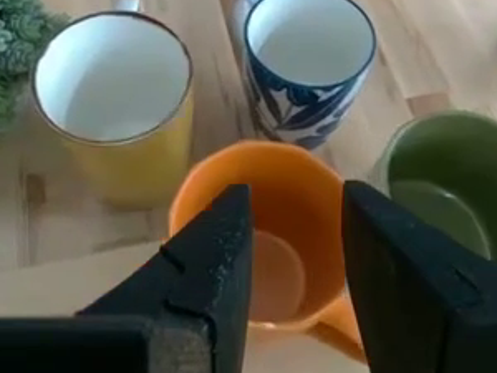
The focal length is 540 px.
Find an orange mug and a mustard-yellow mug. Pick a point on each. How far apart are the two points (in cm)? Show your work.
Orange mug: at (299, 299), depth ≈ 31.9 cm
Mustard-yellow mug: at (111, 72), depth ≈ 34.9 cm
Offset across the image ≈ 18.1 cm
Depth offset = 34.9 - 31.9 = 3.0 cm
Distance = √(offset across the image² + depth offset²) = √(18.1² + 3.0²) = 18.3 cm
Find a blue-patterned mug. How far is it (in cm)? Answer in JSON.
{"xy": [302, 33], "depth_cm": 37.5}
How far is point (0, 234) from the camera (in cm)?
37.5
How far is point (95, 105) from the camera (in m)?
0.350
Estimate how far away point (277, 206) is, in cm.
30.7
